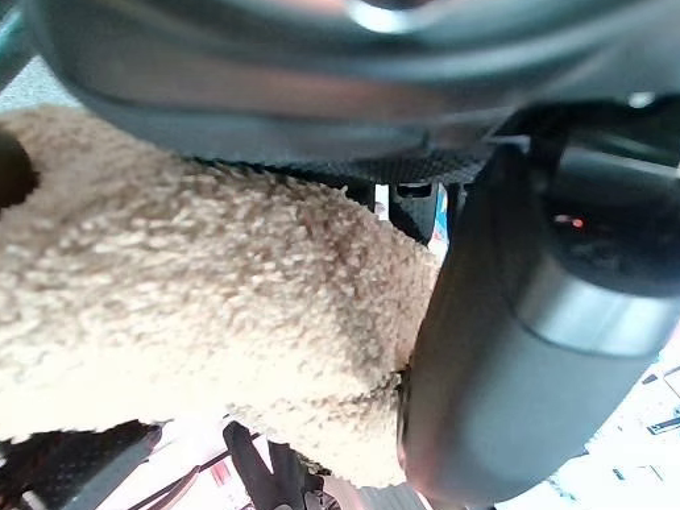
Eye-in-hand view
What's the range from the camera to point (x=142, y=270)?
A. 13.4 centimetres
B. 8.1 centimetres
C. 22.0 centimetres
B
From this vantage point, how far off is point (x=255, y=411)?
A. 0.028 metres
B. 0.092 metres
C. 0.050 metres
B
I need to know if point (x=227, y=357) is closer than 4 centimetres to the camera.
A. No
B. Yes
A
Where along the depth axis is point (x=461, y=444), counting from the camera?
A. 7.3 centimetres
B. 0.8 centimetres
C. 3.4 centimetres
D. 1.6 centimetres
A
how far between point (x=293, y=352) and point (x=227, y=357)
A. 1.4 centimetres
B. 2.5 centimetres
A
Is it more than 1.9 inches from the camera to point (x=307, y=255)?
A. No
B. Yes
B
